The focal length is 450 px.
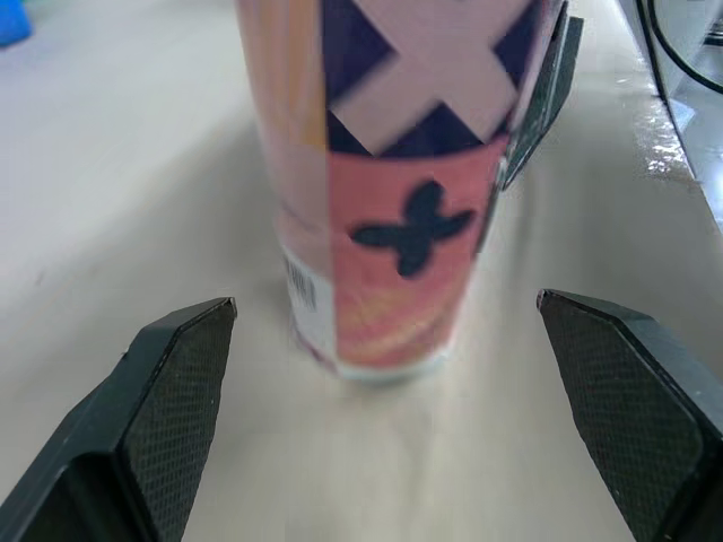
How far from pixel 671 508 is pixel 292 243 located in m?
0.09

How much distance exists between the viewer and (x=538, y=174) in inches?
9.10

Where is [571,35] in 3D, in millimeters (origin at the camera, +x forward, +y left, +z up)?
(142, -68, 76)

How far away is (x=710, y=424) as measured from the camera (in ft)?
0.18

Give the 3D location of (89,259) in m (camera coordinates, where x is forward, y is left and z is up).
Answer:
(0.181, 0.111, 0.005)

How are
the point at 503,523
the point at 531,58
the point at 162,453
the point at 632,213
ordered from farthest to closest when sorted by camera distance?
1. the point at 632,213
2. the point at 503,523
3. the point at 531,58
4. the point at 162,453

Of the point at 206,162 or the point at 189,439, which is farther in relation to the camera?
the point at 206,162

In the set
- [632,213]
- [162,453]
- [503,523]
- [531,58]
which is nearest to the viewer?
[162,453]

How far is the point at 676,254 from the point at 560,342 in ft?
0.47

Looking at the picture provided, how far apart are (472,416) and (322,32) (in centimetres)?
11.4

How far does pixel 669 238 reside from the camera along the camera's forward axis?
0.20m

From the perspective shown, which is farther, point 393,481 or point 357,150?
point 393,481

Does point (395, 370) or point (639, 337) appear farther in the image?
point (395, 370)

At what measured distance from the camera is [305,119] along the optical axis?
0.09 metres

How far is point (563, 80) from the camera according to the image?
139 millimetres

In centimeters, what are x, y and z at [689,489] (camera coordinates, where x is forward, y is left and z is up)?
(5.9, -4.4, -3.0)

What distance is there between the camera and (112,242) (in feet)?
0.62

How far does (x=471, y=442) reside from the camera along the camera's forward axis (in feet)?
0.43

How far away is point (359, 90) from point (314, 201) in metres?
0.03

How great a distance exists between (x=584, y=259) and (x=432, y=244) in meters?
0.11

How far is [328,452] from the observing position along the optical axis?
0.13m

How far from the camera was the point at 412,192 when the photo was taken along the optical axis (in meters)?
0.09

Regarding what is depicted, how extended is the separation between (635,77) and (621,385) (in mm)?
343
